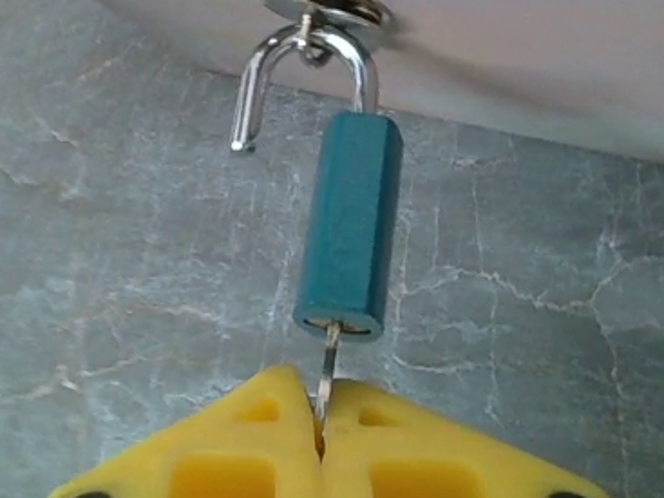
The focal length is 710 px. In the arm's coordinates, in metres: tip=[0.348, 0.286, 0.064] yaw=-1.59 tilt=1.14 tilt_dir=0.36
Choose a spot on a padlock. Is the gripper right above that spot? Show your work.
Padlock: pixel (348, 218)
Where the gripper would land: (493, 455)
Error right in the picture ~ 0.014 m, after correcting for the viewing angle (in raw pixels, the point is left of the landing spot)
Error up in the picture ~ 0.019 m
Picture right, in the arm's axes = (cos(yaw), sin(yaw)) = (cos(-1.59), sin(-1.59)) = (-0.019, -1.000)
Picture up, in the arm's axes = (-sin(yaw), cos(yaw)) = (1.000, -0.019)
Move = error right * picture right + error up * picture up = 0.014 * (-0.019, -1.000) + 0.019 * (1.000, -0.019) = (0.019, -0.014) m
New position = tip + move = (0.348, 0.286) + (0.019, -0.014) = (0.367, 0.272) m
Length of the move = sqrt(0.019**2 + (-0.014)**2) = 0.024 m
Lined up (within 0.02 m)? 0.024 >= 0.02, so no
